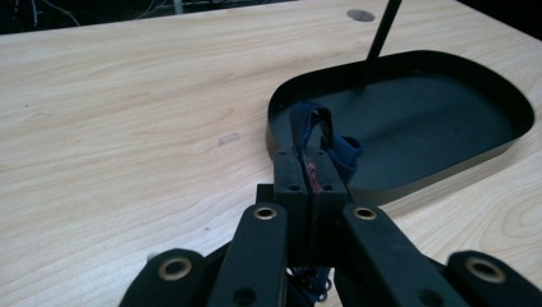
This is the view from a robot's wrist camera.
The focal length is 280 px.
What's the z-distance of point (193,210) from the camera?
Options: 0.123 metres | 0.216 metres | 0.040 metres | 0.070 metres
0.216 metres
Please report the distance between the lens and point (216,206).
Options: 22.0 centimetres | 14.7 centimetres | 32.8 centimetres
22.0 centimetres
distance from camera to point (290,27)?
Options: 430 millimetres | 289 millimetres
430 millimetres
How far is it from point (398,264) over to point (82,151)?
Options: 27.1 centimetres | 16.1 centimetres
27.1 centimetres
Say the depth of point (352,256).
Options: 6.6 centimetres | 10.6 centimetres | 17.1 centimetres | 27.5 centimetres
6.6 centimetres
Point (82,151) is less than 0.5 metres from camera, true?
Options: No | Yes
Yes
